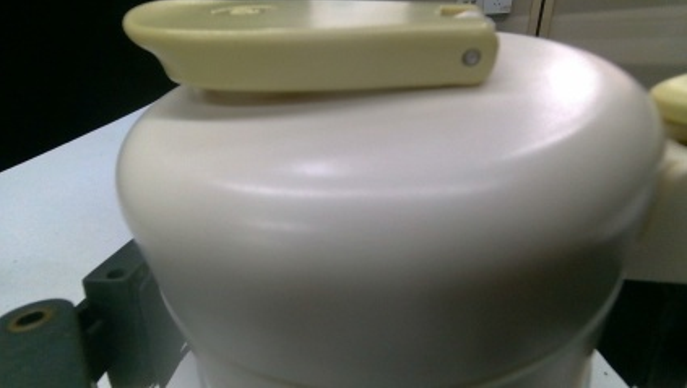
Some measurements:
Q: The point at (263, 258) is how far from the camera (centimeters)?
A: 4.5
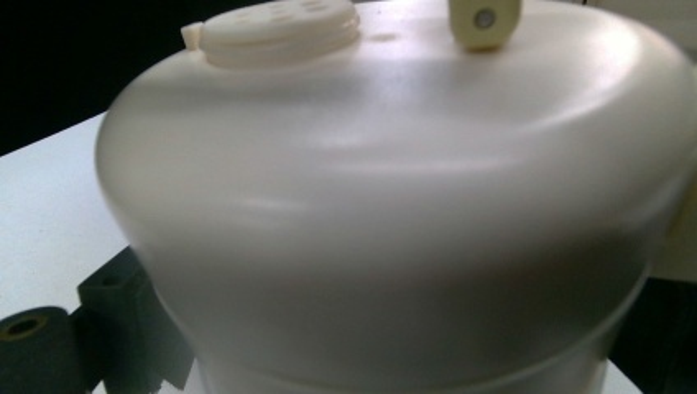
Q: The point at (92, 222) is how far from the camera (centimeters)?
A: 21.7
